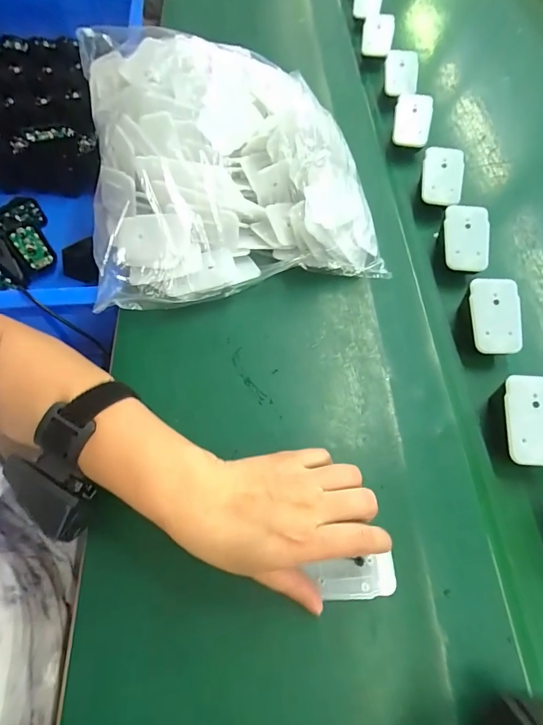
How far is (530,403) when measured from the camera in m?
0.305

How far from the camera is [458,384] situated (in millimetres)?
348

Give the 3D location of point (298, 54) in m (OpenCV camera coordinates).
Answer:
(0.060, -0.675, 0.849)

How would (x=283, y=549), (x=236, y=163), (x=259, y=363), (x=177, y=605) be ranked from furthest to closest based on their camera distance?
(x=236, y=163), (x=259, y=363), (x=177, y=605), (x=283, y=549)

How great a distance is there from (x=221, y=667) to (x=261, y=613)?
0.044 meters

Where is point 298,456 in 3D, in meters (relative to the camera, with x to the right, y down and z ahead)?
(0.019, 0.065, 0.269)

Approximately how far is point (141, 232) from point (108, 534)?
25.5 cm

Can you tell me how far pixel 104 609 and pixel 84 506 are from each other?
83 millimetres

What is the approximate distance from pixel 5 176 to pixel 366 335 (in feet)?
1.920

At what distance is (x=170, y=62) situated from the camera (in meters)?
0.395

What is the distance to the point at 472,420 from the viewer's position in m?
0.336

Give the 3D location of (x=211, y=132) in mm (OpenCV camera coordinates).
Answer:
(-60, -231, 388)

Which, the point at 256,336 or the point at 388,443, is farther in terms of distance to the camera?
the point at 256,336

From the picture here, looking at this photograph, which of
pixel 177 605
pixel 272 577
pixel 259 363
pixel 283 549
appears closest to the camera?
pixel 283 549

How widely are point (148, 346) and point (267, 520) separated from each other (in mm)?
203

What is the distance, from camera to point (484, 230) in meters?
0.383

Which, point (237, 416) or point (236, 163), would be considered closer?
point (237, 416)

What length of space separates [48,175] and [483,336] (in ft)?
2.024

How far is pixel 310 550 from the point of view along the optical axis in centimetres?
23.2

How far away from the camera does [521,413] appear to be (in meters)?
0.305

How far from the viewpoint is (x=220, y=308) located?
1.212 ft

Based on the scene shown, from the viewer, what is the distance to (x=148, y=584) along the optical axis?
0.286 metres

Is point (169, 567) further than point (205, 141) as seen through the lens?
No
